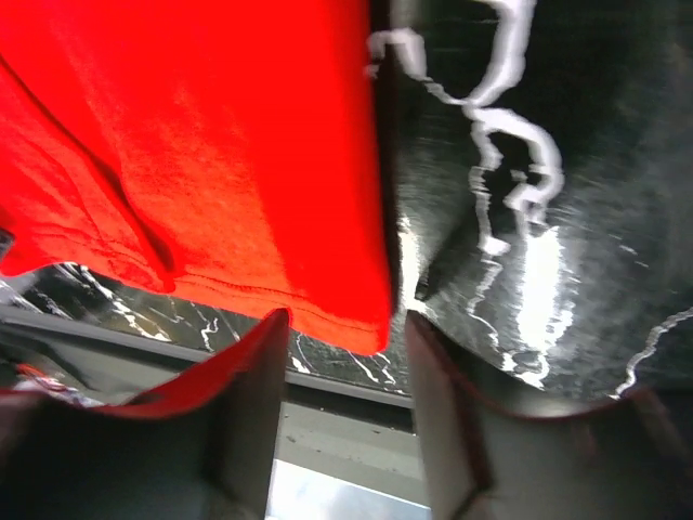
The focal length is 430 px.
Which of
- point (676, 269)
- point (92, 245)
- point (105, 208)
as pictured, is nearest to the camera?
point (676, 269)

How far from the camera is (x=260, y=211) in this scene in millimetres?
137

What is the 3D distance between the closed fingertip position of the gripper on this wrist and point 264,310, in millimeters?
41

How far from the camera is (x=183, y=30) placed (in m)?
0.10

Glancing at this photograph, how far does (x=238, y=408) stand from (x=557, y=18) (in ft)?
0.31

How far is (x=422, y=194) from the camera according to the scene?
0.382ft

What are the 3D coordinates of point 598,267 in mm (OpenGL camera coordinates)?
(67, -1, -114)

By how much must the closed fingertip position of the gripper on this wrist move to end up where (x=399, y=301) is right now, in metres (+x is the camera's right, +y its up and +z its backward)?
(0.019, 0.006, -0.006)

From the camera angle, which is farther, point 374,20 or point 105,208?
point 105,208

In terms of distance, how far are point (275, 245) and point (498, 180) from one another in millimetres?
76

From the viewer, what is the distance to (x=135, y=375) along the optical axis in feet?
1.11

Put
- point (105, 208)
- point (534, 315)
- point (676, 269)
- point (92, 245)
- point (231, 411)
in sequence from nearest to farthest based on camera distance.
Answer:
1. point (231, 411)
2. point (676, 269)
3. point (534, 315)
4. point (105, 208)
5. point (92, 245)

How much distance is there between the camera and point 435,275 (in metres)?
0.14

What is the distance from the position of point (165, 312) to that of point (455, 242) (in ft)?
0.57

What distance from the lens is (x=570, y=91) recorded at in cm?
8.5

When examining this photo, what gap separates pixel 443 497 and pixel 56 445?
0.08 metres

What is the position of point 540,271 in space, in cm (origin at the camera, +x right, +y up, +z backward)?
(5.5, -0.2, -12.2)

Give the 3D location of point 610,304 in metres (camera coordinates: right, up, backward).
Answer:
(0.075, -0.012, -0.122)

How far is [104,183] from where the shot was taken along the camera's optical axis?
0.497 ft

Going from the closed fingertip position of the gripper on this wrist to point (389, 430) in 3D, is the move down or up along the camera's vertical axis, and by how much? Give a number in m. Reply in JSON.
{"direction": "down", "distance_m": 0.075}

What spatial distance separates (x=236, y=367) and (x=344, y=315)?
68 mm

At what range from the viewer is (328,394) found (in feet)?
0.79

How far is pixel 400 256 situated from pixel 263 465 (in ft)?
0.24

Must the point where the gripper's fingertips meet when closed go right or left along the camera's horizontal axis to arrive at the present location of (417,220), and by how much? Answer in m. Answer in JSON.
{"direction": "right", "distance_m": 0.021}

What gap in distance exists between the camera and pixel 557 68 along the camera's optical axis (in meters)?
0.08

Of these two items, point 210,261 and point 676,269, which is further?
point 210,261

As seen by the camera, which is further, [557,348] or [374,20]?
[557,348]
